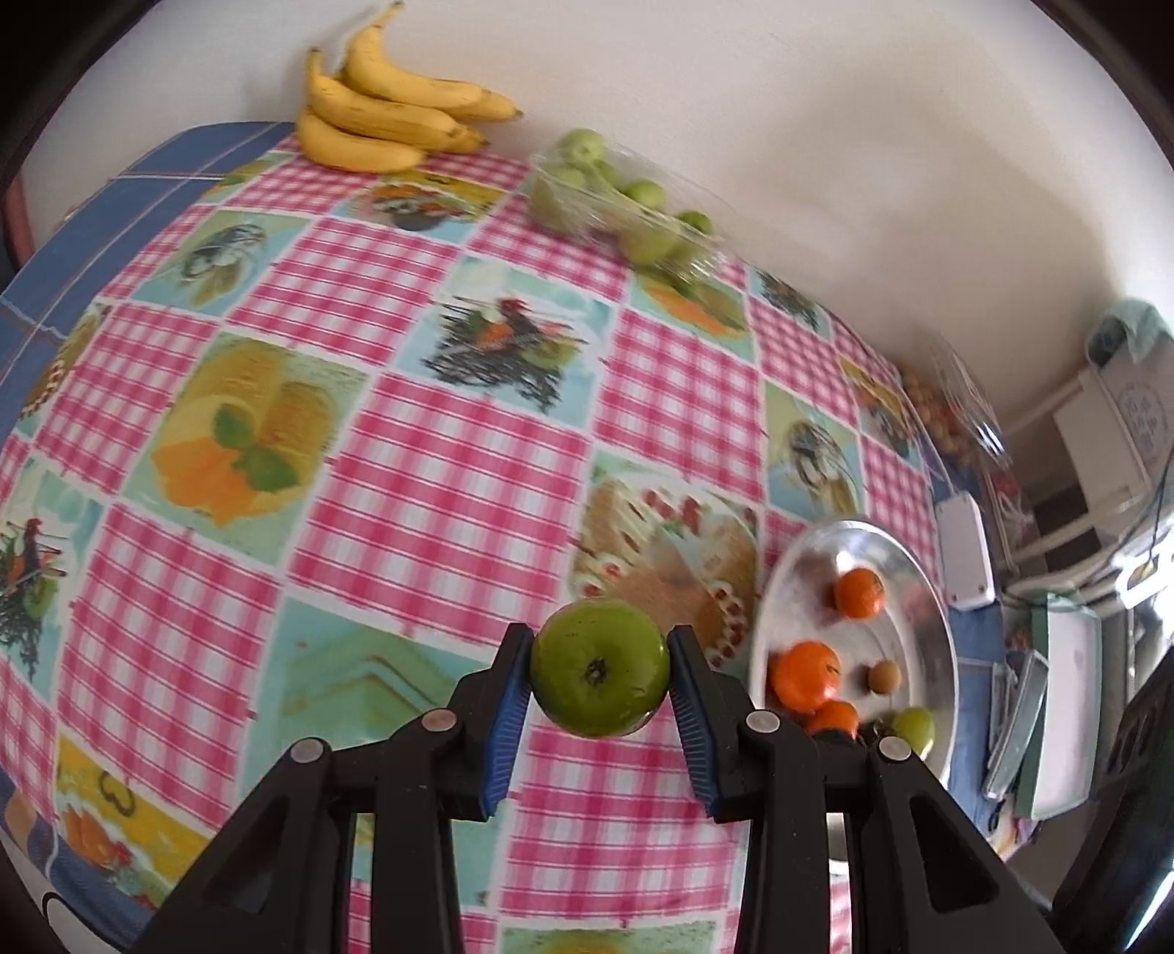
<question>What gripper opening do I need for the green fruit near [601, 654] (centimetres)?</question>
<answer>3.4 centimetres.</answer>
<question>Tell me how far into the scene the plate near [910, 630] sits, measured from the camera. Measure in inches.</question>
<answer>11.5 inches.</answer>
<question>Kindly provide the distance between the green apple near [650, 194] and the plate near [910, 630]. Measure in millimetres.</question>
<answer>448 millimetres.</answer>
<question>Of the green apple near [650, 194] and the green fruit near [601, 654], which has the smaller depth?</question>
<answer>The green fruit.</answer>
